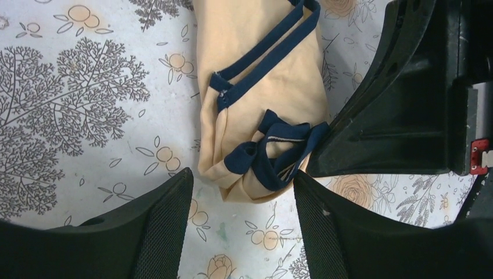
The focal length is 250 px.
Query: Is the cloth @ (x=262, y=90) positioned to the left or right of the gripper in this frame?
Result: right
Query: What is the distance between the camera and the cloth @ (x=262, y=90) in centimeters?
Result: 16.1
